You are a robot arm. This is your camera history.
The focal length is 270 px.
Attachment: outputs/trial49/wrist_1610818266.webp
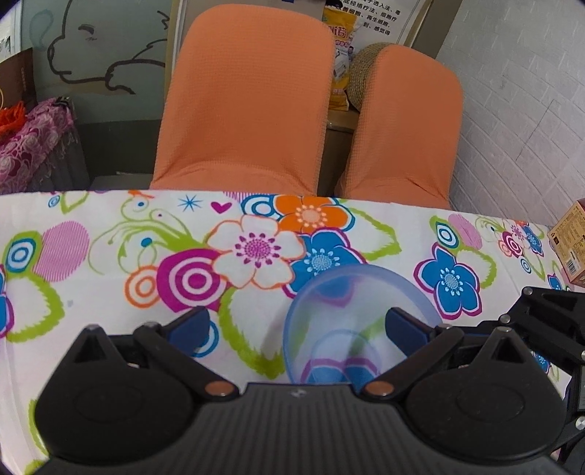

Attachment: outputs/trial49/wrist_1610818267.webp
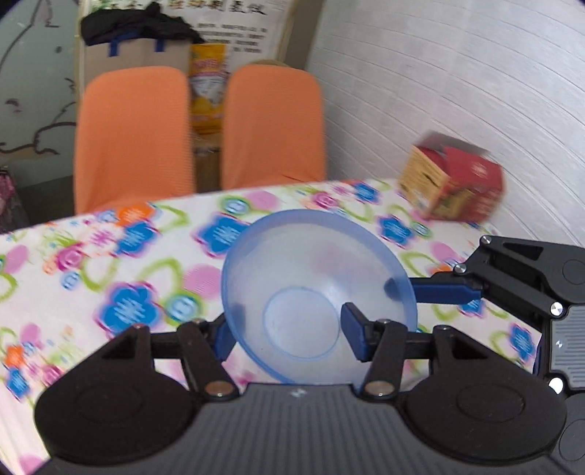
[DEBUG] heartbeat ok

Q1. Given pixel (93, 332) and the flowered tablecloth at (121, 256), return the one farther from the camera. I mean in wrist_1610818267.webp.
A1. the flowered tablecloth at (121, 256)

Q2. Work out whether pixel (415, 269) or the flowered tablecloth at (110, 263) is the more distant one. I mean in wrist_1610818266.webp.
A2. pixel (415, 269)

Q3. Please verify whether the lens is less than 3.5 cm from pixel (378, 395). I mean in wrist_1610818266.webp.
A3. no

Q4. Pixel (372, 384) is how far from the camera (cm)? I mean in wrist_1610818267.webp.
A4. 6 cm

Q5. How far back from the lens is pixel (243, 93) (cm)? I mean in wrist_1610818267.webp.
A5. 72 cm

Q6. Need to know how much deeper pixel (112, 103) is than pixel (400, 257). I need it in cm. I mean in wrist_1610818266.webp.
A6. 62 cm

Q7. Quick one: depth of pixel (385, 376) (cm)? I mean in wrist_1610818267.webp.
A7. 7 cm

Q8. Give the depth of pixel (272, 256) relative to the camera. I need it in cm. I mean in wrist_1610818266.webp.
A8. 20 cm

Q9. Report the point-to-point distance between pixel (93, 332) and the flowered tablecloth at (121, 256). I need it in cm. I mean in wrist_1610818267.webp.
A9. 11 cm

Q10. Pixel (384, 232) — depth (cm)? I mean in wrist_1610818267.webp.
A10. 44 cm

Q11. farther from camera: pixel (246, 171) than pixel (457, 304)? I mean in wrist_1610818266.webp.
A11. yes

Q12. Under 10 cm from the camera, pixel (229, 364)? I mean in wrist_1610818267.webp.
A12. no

